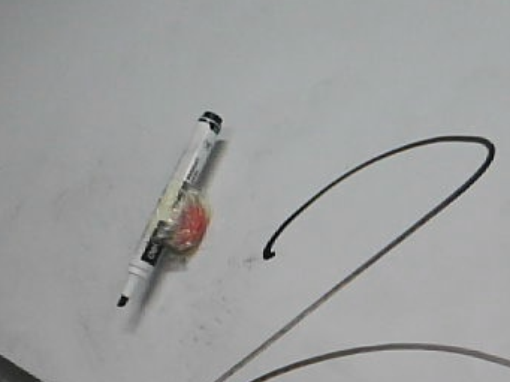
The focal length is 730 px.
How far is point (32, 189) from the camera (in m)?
0.598
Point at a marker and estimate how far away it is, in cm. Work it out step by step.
Pixel: (193, 161)
Endpoints: (123, 306), (214, 114)
Span in the image = √((214 − 123)² + (306 − 114)²) = 212 px
Real span ≈ 13.7 cm
Distance from the camera = focal length × real span ÷ span in the image = 730 × 13.7 ÷ 212 = 47.2 cm
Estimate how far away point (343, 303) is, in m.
0.381
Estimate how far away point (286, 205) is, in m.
0.435
